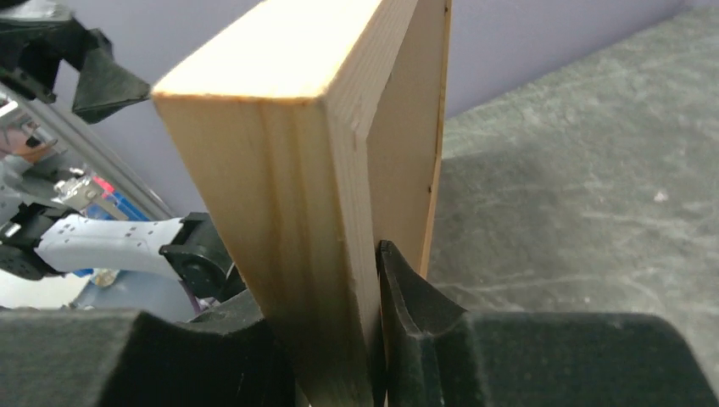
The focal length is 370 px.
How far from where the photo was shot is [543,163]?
1.506 feet

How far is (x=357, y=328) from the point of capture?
75mm

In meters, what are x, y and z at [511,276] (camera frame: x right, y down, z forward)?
(0.143, 0.074, 0.361)

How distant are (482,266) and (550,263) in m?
0.065

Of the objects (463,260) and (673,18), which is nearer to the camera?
(463,260)

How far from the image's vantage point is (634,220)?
13.73 inches

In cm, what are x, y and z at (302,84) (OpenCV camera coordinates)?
(-0.8, -1.5, 4.7)

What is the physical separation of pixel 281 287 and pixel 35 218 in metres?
0.599

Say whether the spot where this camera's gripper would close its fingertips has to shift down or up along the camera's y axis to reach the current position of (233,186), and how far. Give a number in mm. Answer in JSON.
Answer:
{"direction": "up", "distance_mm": 21}

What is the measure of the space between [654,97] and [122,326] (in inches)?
23.11

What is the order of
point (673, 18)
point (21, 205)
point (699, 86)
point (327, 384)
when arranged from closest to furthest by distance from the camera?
point (327, 384), point (699, 86), point (21, 205), point (673, 18)

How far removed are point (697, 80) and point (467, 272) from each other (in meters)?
0.376

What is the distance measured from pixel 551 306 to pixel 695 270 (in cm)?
11.3

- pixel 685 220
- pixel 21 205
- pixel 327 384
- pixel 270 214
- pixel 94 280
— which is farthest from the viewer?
pixel 94 280

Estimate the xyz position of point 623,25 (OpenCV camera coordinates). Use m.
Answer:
(0.423, -0.290, 0.597)

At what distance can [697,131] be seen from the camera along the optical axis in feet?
1.283

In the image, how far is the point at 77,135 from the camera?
64.9cm

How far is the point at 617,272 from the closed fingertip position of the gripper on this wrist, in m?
0.287

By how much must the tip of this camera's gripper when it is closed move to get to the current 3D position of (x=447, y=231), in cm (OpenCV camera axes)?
(10.4, 1.7, 29.6)

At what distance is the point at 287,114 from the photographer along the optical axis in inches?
1.82

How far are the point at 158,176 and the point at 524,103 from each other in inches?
27.05

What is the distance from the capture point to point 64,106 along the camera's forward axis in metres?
0.628

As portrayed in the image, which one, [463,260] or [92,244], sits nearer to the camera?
[463,260]

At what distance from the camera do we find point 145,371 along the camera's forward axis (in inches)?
1.38

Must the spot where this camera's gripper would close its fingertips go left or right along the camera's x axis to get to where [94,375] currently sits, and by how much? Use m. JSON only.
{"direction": "left", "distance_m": 0.017}

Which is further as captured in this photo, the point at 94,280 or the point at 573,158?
the point at 94,280

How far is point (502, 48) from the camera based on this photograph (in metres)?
0.609
